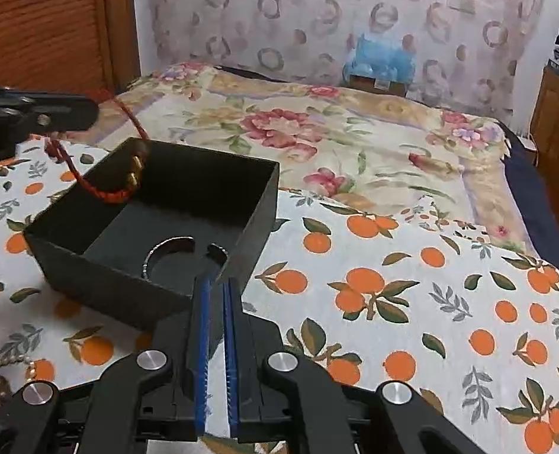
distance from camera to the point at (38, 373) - 7 inches
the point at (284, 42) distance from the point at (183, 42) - 26 inches
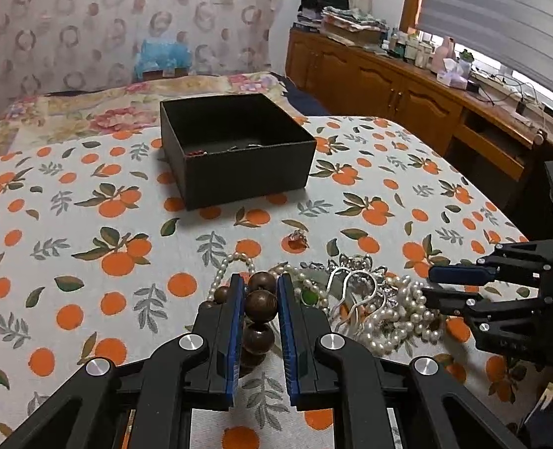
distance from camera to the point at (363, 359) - 3 inches
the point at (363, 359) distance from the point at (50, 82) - 89 inches
